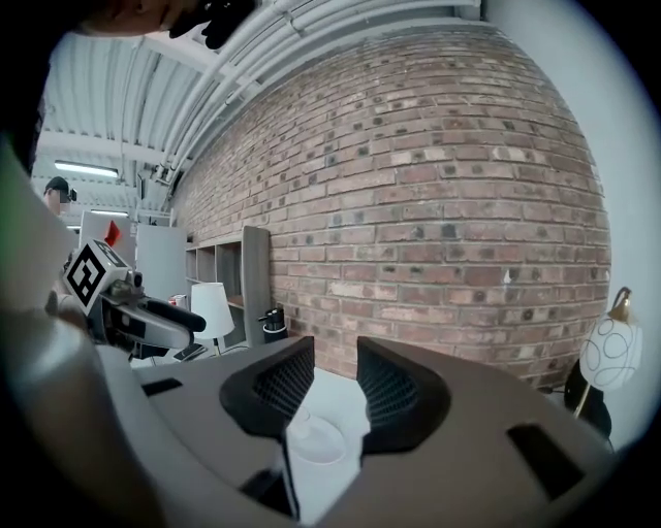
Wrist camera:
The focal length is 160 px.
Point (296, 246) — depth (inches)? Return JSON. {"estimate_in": 23.7}
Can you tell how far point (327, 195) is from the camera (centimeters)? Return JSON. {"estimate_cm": 53.3}
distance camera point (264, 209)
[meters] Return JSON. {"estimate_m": 0.694}
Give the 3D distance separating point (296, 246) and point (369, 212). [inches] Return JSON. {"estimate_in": 11.9}
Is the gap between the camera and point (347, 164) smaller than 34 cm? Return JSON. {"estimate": false}
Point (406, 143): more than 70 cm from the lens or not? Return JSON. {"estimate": false}
